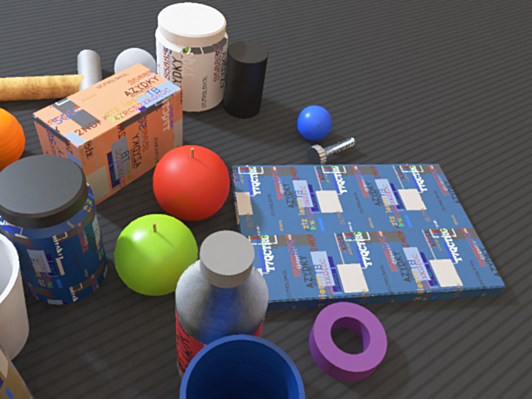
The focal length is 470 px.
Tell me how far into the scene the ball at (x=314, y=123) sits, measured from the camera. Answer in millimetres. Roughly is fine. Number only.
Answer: 529
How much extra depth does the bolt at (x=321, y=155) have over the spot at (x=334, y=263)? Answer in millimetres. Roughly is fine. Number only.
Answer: 87
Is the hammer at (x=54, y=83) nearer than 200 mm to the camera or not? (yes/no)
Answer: no
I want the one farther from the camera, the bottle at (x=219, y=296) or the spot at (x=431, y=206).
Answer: spot at (x=431, y=206)
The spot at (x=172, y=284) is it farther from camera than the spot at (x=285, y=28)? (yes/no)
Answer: no
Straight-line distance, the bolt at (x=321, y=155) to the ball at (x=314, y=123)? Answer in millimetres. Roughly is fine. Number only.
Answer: 41
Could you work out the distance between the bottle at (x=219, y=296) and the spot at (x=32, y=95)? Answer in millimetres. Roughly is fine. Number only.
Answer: 391
